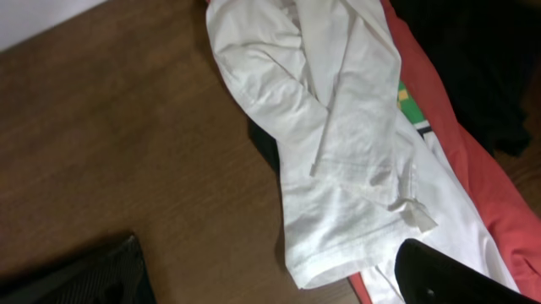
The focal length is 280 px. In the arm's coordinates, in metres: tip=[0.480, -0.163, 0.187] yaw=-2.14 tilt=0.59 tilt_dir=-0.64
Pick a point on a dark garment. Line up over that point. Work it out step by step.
Dark garment: at (478, 35)
Where the gripper would land: (260, 213)
Error right in the image ≈ 0.240 m
Error up in the image ≈ 0.198 m
Image right, in the arm's axes = (cos(yaw), sin(yaw)) = (cos(-2.14), sin(-2.14)) = (-0.539, -0.842)
Image up, in the arm's axes = (-sin(yaw), cos(yaw)) = (0.842, -0.539)
Move = error right * image right + error up * image up = 0.240 * (-0.539, -0.842) + 0.198 * (0.842, -0.539) = (0.037, -0.309) m
Target = tip + move = (0.480, -0.163) + (0.037, -0.309) = (0.517, -0.472) m
Distance to move = sqrt(0.037^2 + (-0.309)^2) = 0.311 m
Lined up already (within 0.02 m)? 0.311 >= 0.02, so no
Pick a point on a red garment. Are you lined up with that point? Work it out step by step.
Red garment: at (511, 222)
Where the gripper would land: (260, 213)
Error right in the image ≈ 0.244 m
Error up in the image ≈ -0.005 m
Image right, in the arm's axes = (cos(yaw), sin(yaw)) = (cos(-2.14), sin(-2.14)) = (-0.539, -0.842)
Image up, in the arm's axes = (-sin(yaw), cos(yaw)) = (0.842, -0.539)
Move = error right * image right + error up * image up = 0.244 * (-0.539, -0.842) + (-0.005) * (0.842, -0.539) = (-0.136, -0.203) m
Target = tip + move = (0.480, -0.163) + (-0.136, -0.203) = (0.344, -0.366) m
Distance to move = sqrt((-0.136)^2 + (-0.203)^2) = 0.244 m
Lined up (within 0.02 m)? 0.244 >= 0.02, so no
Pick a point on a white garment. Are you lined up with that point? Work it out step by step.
White garment: at (307, 56)
Where the gripper would land: (260, 213)
Error right in the image ≈ 0.043 m
Error up in the image ≈ 0.155 m
Image right, in the arm's axes = (cos(yaw), sin(yaw)) = (cos(-2.14), sin(-2.14)) = (-0.539, -0.842)
Image up, in the arm's axes = (-sin(yaw), cos(yaw)) = (0.842, -0.539)
Move = error right * image right + error up * image up = 0.043 * (-0.539, -0.842) + 0.155 * (0.842, -0.539) = (0.107, -0.120) m
Target = tip + move = (0.480, -0.163) + (0.107, -0.120) = (0.587, -0.283) m
Distance to move = sqrt(0.107^2 + (-0.120)^2) = 0.161 m
Lined up (within 0.02 m)? 0.161 >= 0.02, so no
